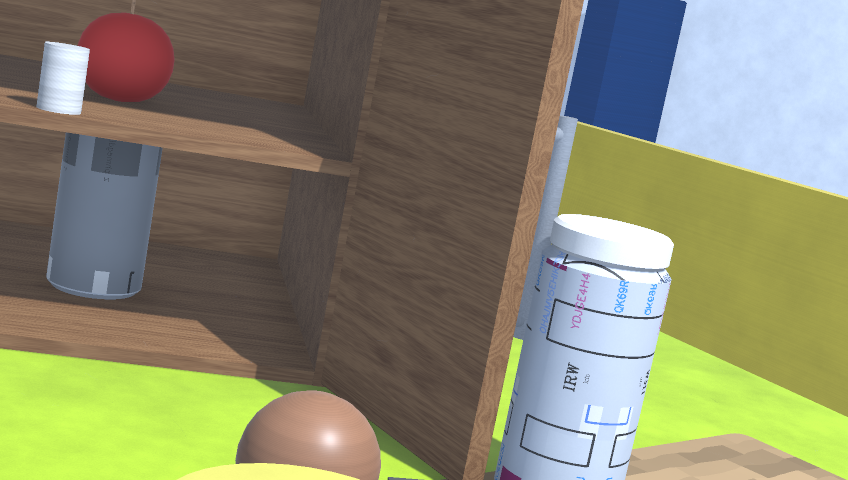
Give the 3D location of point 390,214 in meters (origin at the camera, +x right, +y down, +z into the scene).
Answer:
(-0.020, -0.015, 0.727)

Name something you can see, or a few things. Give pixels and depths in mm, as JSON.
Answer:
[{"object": "cylinder", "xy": [62, 78], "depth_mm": 726}]

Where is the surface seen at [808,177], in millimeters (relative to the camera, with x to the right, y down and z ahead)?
(959, -156, 3077)

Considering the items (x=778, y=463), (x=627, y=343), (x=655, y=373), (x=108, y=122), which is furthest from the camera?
(x=655, y=373)

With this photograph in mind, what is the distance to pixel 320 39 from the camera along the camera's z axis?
39.57 inches

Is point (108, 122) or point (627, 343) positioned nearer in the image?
point (627, 343)

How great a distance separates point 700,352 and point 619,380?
0.474 meters

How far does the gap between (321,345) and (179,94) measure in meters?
0.280

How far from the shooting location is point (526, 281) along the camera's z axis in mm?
680

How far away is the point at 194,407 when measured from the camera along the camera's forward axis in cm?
70.9

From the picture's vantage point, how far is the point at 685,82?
3257mm

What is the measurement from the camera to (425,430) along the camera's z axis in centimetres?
68.5

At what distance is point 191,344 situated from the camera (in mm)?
792

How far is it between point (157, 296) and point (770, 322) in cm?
53.1

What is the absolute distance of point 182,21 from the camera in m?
1.019

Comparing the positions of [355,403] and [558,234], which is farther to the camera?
[355,403]

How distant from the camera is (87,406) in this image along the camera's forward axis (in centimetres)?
67.9

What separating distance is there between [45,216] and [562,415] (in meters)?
0.570
